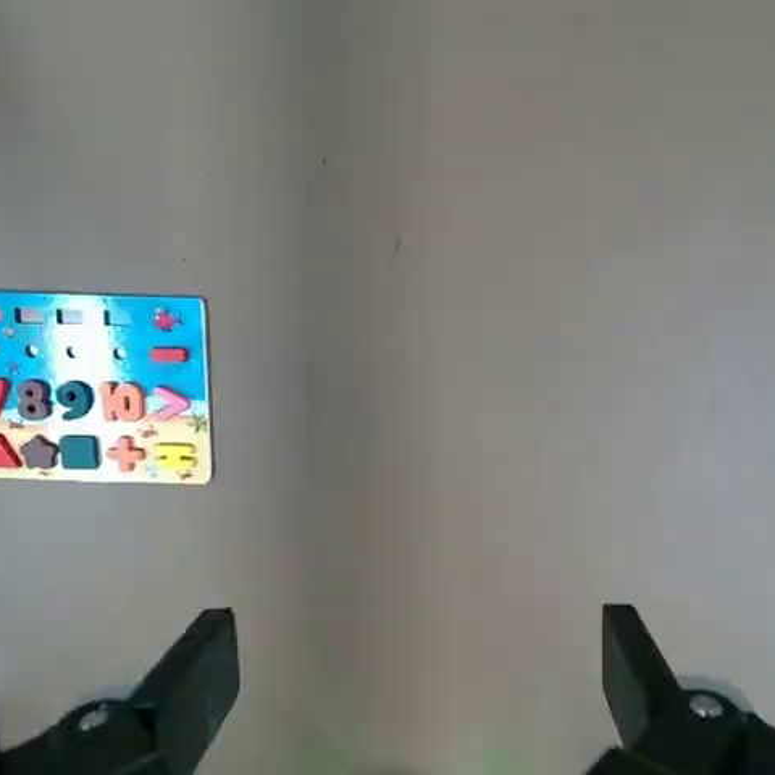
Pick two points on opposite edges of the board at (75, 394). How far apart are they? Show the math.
Physical size ≈ 17.9 cm
Opposite edges: (74, 479), (78, 294)
Size in pixels = √((78 - 74)² + (479 - 294)²) = 185 px
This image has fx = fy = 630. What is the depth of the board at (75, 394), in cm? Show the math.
Depth = focal length · physical size / size in pixels = 630 · 17.9 / 185 = 61.0 cm
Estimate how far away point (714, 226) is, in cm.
55.1
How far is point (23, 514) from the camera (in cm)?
61.4
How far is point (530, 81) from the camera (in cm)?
53.4
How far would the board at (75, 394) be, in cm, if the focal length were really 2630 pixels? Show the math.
Depth = focal length · physical size / size in pixels = 2630 · 17.9 / 185 = 254.5 cm
